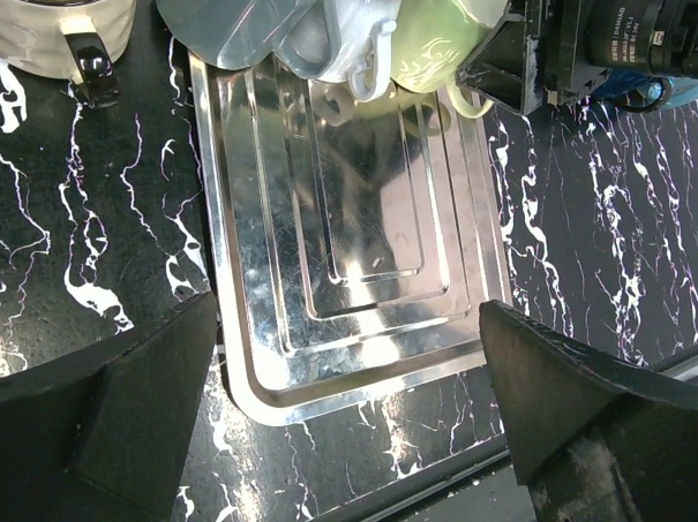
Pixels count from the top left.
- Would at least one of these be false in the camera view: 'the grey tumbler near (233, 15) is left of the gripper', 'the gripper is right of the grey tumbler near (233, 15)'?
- No.
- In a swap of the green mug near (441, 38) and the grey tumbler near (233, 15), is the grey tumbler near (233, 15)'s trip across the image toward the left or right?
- Right.
